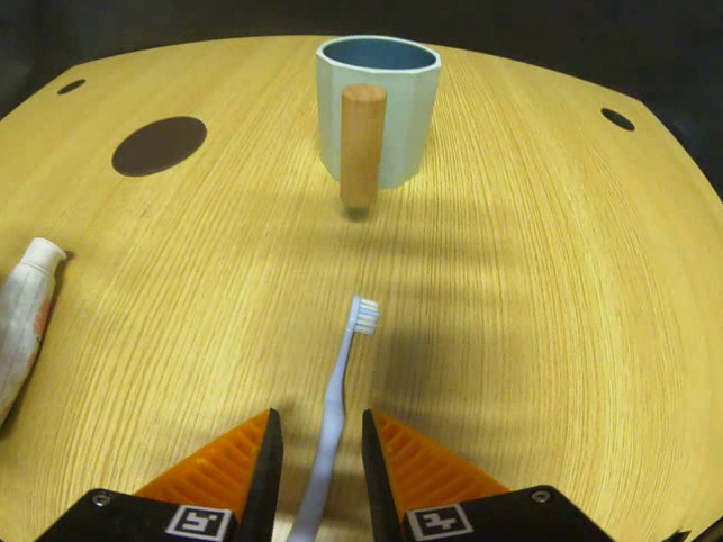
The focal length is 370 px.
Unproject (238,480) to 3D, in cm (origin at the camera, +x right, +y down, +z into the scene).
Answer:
(-3.5, 7.4, 8.8)

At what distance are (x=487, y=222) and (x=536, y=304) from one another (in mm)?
69

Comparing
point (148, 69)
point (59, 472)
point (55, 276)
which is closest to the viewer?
point (59, 472)

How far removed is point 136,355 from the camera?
6.13 inches

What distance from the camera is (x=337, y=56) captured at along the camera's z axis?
0.19 meters

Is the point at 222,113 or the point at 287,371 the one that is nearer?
the point at 287,371

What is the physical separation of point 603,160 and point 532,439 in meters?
0.30

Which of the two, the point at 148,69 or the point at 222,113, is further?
the point at 148,69

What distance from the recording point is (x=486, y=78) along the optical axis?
359 mm

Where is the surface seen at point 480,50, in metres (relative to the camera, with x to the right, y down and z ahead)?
(0.185, -0.355, 0.405)

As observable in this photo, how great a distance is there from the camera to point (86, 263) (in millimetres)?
182

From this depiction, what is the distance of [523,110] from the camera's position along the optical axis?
32.1 centimetres

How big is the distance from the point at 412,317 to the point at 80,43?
2.499 ft

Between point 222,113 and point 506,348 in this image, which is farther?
point 222,113

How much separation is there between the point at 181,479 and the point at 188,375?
0.08m

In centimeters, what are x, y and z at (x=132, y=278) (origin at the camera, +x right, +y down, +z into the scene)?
(-13.4, 0.6, 18.0)

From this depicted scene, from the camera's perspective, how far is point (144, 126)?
268 millimetres

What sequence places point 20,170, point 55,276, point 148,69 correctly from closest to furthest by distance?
point 55,276 → point 20,170 → point 148,69

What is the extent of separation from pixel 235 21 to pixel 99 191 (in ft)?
1.29

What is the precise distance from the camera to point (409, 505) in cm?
7.9

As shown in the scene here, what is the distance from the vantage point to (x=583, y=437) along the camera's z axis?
0.15 meters

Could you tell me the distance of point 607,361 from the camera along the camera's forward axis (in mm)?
174

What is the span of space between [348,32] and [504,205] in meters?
0.39
